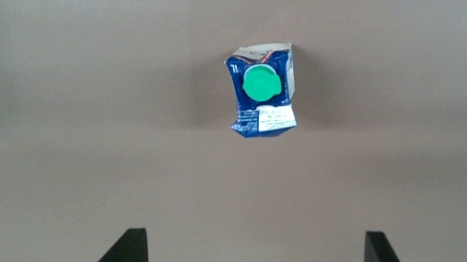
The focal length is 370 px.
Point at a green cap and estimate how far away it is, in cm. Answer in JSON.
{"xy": [261, 80], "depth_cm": 33.2}
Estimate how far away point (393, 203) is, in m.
0.58
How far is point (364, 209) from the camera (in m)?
0.58
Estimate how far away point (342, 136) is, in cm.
55.4
